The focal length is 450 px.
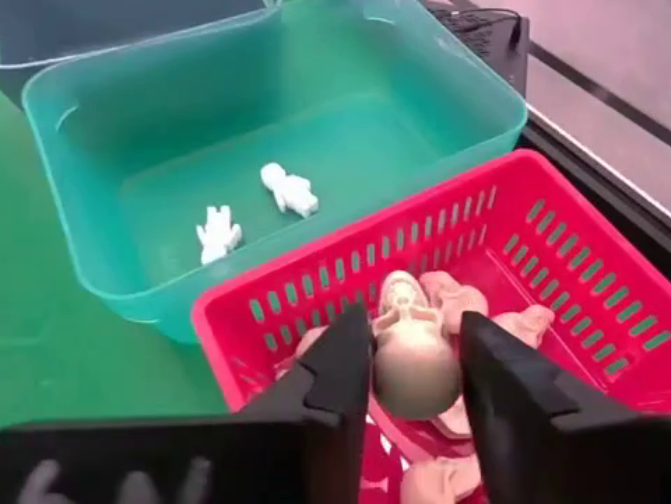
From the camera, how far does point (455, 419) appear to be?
175mm

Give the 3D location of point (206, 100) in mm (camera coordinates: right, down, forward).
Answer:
(-67, -80, 245)

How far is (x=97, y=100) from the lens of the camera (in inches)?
8.62

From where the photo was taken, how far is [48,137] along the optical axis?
0.19m

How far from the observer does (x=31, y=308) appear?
0.724 ft

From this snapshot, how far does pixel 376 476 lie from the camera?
0.568 ft

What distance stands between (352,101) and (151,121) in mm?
116

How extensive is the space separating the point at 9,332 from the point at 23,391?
0.03m

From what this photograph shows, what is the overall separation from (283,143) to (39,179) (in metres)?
0.13

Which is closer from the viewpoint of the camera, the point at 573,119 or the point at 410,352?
the point at 410,352

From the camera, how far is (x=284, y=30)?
23.7 cm

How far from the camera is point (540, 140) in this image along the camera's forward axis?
246 millimetres

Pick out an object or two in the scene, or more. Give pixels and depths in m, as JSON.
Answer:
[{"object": "red bin", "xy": [649, 343], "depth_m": 0.162}, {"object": "teal bin", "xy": [91, 154], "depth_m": 0.232}, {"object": "small beige skull", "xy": [414, 367], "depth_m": 0.090}]

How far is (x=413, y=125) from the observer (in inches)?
10.62

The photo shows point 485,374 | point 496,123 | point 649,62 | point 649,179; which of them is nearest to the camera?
point 485,374

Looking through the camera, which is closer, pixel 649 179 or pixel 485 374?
pixel 485 374

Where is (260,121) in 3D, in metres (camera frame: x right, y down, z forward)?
(-0.043, -0.076, 0.270)

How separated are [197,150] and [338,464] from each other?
231 mm
